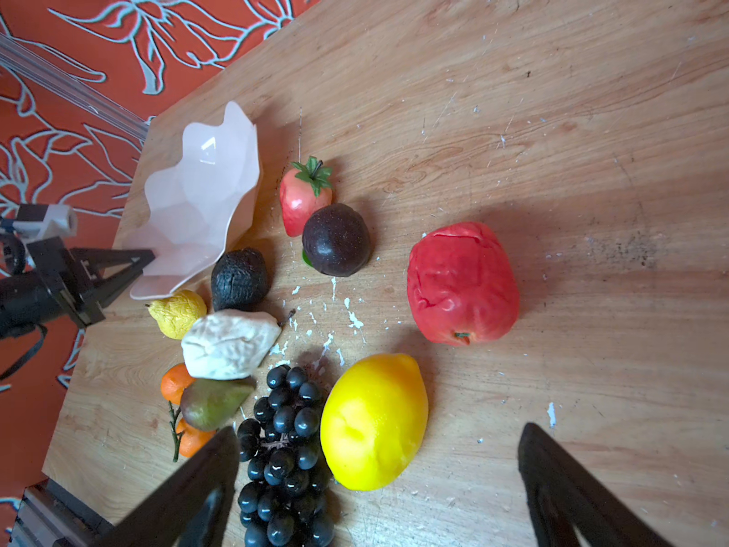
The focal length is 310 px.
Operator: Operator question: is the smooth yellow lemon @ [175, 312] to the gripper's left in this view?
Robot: Yes
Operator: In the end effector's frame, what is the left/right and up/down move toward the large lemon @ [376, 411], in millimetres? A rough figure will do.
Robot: 4 mm left, then 72 mm down
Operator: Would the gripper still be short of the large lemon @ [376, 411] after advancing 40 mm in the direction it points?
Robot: Yes
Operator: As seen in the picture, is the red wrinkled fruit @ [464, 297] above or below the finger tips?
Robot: Above
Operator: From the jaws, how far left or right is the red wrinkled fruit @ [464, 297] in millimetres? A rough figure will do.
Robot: 45 mm right
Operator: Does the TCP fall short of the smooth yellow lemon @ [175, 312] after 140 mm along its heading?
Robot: Yes
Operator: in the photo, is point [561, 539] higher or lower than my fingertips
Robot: Lower
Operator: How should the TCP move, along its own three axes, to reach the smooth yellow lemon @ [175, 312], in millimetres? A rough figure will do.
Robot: 254 mm left, then 126 mm down, then 248 mm forward
